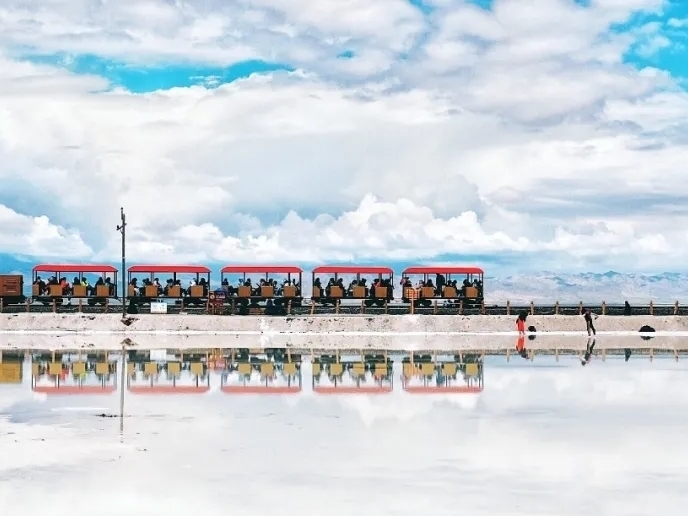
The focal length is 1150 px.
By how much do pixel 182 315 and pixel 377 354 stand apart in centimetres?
2763

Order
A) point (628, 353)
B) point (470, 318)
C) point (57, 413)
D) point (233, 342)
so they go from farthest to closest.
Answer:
point (470, 318) > point (233, 342) > point (628, 353) > point (57, 413)

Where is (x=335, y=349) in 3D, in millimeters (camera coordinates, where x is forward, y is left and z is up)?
(58970, 429, -4683)

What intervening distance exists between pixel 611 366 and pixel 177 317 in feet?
129

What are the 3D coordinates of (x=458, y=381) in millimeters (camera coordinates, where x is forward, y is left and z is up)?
(38797, -3877, -4188)

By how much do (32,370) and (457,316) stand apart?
3923cm

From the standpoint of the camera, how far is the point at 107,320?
7860 cm

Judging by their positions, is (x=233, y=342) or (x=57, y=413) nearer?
(x=57, y=413)

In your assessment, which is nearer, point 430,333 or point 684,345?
point 684,345

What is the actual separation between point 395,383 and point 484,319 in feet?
131

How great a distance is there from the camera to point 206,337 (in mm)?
72095

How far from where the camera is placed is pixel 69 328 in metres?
78.0

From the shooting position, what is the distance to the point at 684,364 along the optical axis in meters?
46.1

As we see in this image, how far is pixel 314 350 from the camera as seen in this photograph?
58005 millimetres

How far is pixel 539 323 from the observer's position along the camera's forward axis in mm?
76984

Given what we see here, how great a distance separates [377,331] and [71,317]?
67.7ft

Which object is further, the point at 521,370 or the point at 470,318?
the point at 470,318

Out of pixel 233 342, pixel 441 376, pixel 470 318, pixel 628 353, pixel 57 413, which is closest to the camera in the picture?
pixel 57 413

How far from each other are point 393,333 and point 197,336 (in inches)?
519

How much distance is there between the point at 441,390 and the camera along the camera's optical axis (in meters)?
35.7

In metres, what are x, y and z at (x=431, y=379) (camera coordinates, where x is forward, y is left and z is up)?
(39.76, -3.03, -4.22)

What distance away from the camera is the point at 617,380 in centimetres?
3856

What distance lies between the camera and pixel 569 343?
208ft
